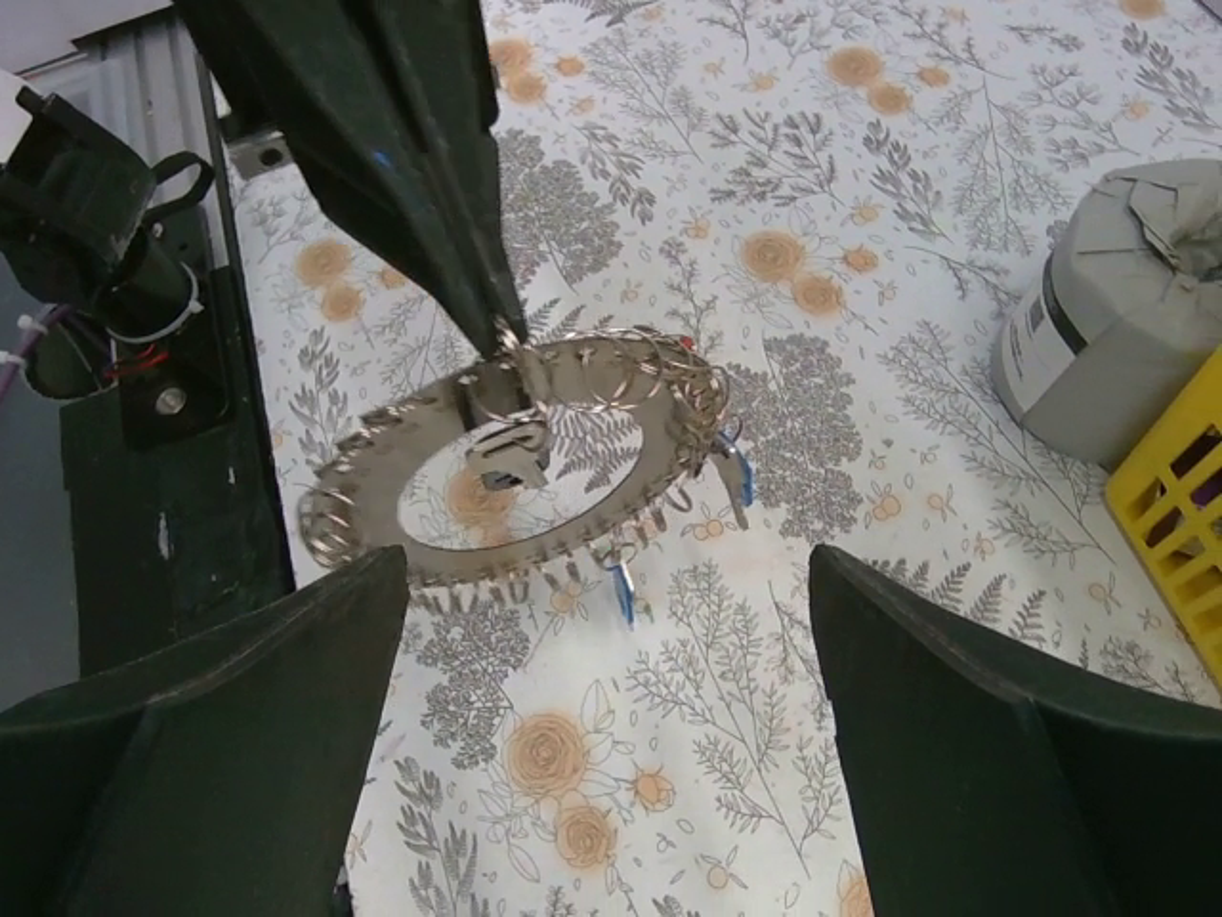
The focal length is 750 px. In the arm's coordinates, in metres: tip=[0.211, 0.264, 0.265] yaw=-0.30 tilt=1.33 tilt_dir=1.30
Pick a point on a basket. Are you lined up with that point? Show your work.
Basket: pixel (1165, 495)
Going straight down, the gripper lands at: (657, 724)
Error right in the picture ≈ 0.234 m
Error up in the picture ≈ 0.089 m
Picture right, in the arm's axes = (cos(yaw), sin(yaw)) = (cos(-0.30), sin(-0.30)) = (0.955, -0.296)
Picture up, in the arm's axes = (-sin(yaw), cos(yaw)) = (0.296, 0.955)
Move = error right × picture right + error up × picture up = 0.234 × (0.955, -0.296) + 0.089 × (0.296, 0.955) = (0.250, 0.016) m
Goal = tip + move = (0.211, 0.264) + (0.250, 0.016) = (0.461, 0.280) m
Length of the move = √(0.250² + 0.016²) = 0.251 m
Lined up (within 0.02 m)? 0.251 ≥ 0.02, so no
